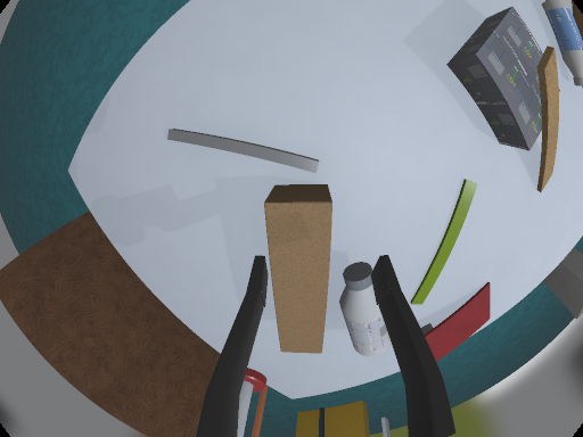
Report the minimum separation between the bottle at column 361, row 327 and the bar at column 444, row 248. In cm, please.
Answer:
Approximately 3.9 cm
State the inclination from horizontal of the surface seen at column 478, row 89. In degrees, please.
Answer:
Approximately 90°
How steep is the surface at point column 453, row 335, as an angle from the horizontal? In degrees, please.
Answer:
Approximately 10°
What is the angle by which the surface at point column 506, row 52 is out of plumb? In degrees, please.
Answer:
Approximately 90°
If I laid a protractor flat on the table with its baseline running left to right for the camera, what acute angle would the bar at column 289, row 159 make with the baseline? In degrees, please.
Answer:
Approximately 14°
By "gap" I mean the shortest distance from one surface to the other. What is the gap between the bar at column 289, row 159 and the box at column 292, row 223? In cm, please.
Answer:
Approximately 1.3 cm
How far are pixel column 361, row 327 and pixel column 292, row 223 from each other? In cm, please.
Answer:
Approximately 13.9 cm
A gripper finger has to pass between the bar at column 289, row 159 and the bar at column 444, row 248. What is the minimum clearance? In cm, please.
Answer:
Approximately 16.1 cm
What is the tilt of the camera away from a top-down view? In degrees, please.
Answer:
Approximately 24°
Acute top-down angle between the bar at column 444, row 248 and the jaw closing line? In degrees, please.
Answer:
Approximately 82°
